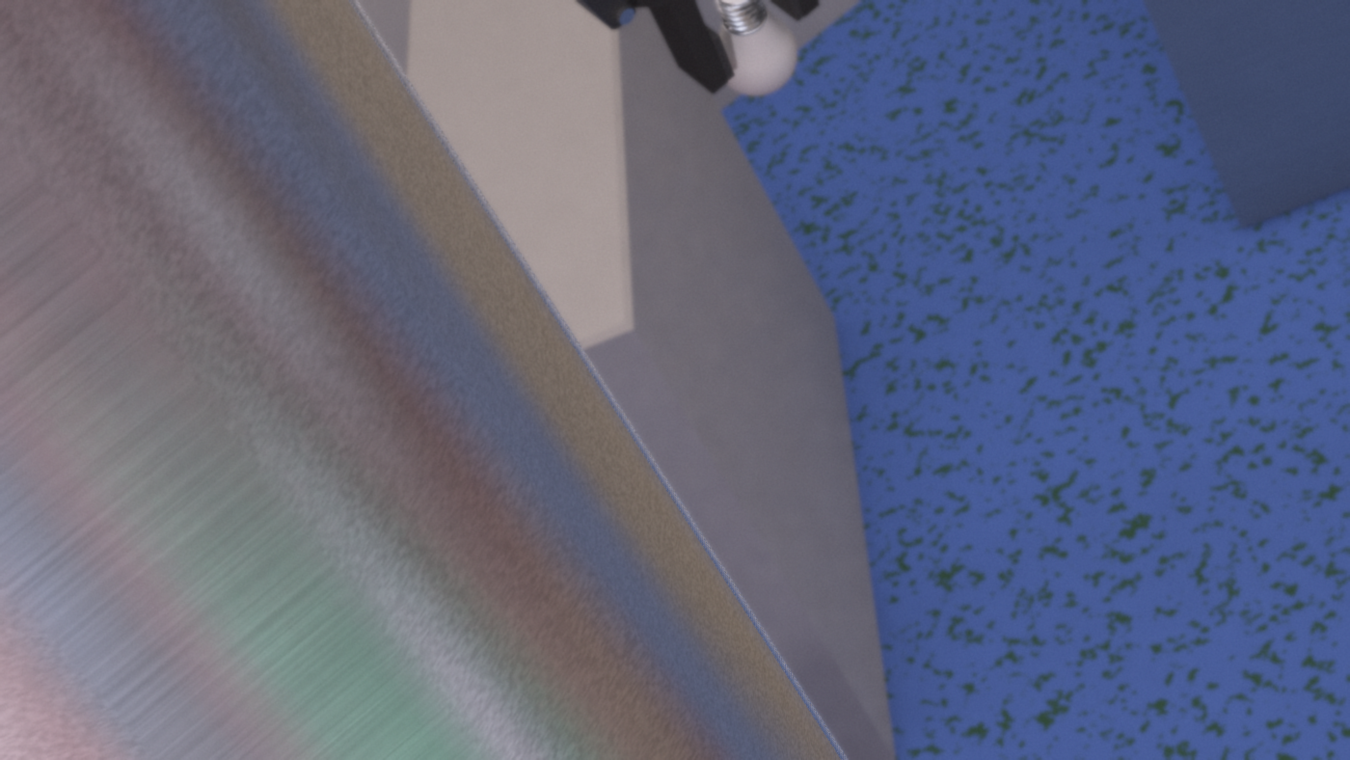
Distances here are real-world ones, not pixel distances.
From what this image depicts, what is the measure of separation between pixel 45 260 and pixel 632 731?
70 mm

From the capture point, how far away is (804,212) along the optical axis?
2.551 meters

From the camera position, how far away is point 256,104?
0.200 meters

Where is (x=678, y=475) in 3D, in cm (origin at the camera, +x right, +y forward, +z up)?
(0.2, 186.2, -5.9)

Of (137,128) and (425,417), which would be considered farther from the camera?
(425,417)

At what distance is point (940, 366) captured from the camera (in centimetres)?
231.9

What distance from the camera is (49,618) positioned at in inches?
7.85

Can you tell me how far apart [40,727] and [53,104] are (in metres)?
0.045

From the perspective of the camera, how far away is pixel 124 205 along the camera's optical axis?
0.192 metres

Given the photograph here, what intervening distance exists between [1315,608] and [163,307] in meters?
1.835

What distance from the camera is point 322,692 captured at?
0.700 feet

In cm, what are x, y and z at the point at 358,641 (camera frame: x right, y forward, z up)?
(-2.2, 21.3, -1.9)

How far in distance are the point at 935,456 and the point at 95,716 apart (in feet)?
6.736

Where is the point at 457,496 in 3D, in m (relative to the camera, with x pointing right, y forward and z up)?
(-0.016, 0.219, -0.008)

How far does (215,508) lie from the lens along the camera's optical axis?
0.664ft

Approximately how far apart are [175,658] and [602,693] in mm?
40

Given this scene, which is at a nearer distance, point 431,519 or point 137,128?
point 137,128

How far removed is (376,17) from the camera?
99.26 inches

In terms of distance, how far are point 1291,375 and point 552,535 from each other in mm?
1963

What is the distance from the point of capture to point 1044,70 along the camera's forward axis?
2547 millimetres
